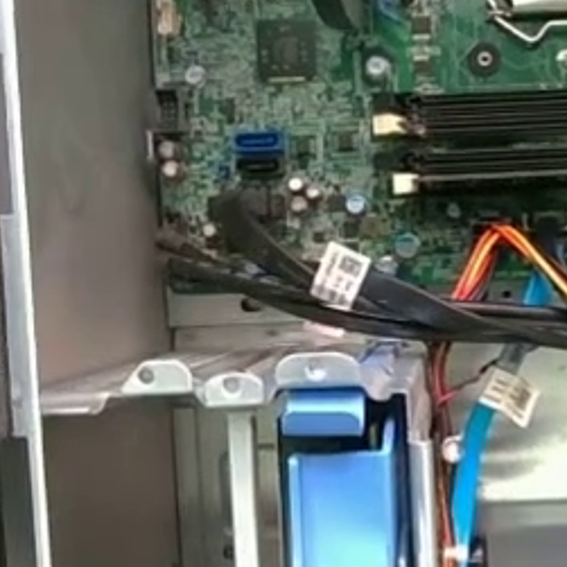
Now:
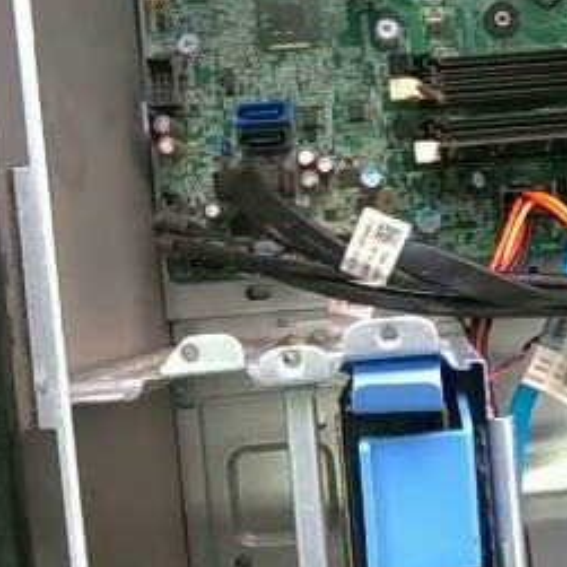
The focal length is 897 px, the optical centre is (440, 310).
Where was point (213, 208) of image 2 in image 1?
[210, 228]
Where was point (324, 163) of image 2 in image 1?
[312, 189]
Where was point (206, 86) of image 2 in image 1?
[209, 114]
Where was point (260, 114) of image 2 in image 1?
[256, 142]
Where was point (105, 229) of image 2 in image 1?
[103, 249]
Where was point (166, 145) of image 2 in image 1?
[169, 169]
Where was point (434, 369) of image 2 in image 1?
[357, 399]
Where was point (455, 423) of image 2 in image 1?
[378, 445]
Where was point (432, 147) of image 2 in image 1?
[409, 180]
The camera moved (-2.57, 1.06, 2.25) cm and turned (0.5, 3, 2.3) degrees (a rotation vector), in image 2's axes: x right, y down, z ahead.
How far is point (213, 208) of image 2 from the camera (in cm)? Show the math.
In image 1: (210, 228)
Lens distortion: small
Corrected for the turn = (210, 228) rotated by (-0.5, -3, -2.3) degrees = (156, 245)
Disparity in x = 156 − 213 = -57 px
Pixels from centre = 156 − 440 = -284 px
Depth = (focal length × move right − pixels from centre × move ahead) / disparity = (897 × (-2.57) − (-284) × 2.25) / (-57) = (-2305.29 − (-639)) / (-57) = -1666.29 / (-57) = 29.2 cm
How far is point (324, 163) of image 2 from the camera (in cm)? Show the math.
In image 1: (312, 189)
Lens distortion: small
Corrected for the turn = (312, 189) rotated by (-0.5, -3, -2.3) degrees = (259, 202)
Disparity in x = 259 − 324 = -65 px
Pixels from centre = 259 − 440 = -181 px
Depth = (focal length × move right − pixels from centre × move ahead) / disparity = (897 × (-2.57) − (-181) × 2.25) / (-65) = (-2305.29 − (-407.25)) / (-65) = -1898.04 / (-65) = 29.2 cm
